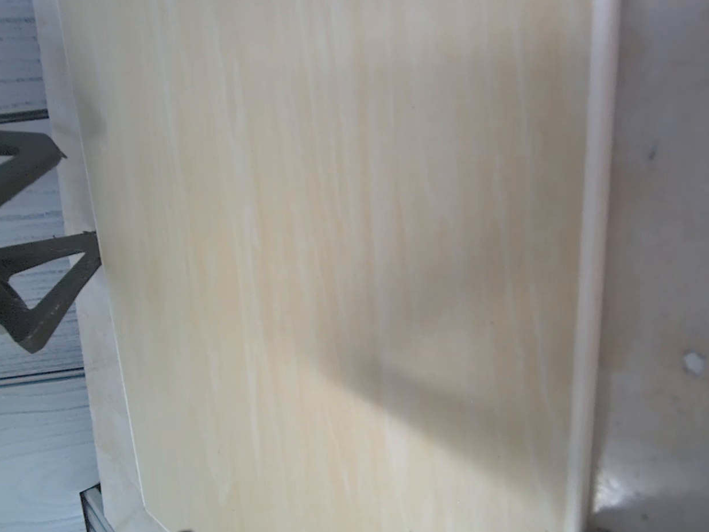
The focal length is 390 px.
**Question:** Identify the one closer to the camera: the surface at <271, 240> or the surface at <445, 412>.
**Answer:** surface at <445, 412>

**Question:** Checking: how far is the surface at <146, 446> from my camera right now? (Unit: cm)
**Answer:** 28.6

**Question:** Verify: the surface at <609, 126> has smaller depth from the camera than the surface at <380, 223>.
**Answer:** Yes

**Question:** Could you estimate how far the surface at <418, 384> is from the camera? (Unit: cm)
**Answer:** 11.0

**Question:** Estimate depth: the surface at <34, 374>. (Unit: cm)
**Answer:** 40.4

